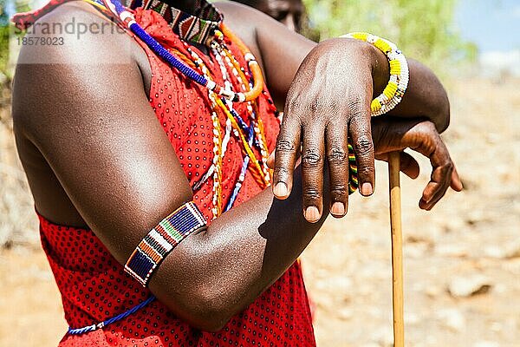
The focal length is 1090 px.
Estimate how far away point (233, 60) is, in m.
1.211
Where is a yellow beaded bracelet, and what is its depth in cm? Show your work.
Position in the image: (395, 73)
Edge pixels: (378, 36), (395, 106)
Apparent size = sqrt((395 - 378)^2 + (106 - 36)^2) = 72 px
Real size ≈ 7.3 cm
Distance from the camera = focal length * real size / apparent size = 1090 * 7.3 / 72 = 110.5 cm
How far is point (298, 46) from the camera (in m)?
1.253
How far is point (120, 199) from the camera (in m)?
0.993
